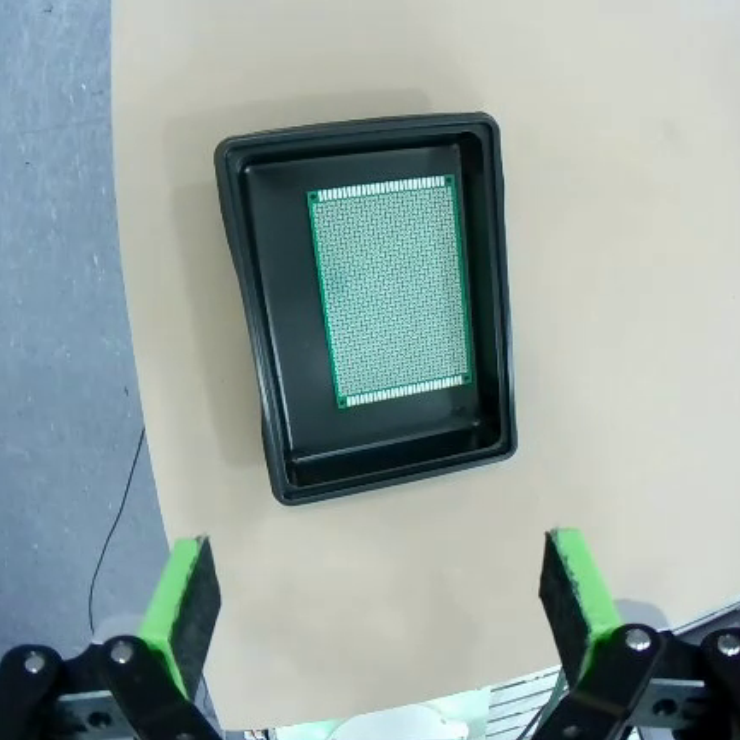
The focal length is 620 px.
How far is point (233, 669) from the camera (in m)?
0.375
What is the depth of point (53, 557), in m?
1.231
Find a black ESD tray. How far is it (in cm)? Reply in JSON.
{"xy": [328, 452], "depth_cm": 34.6}
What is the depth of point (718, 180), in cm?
36.7
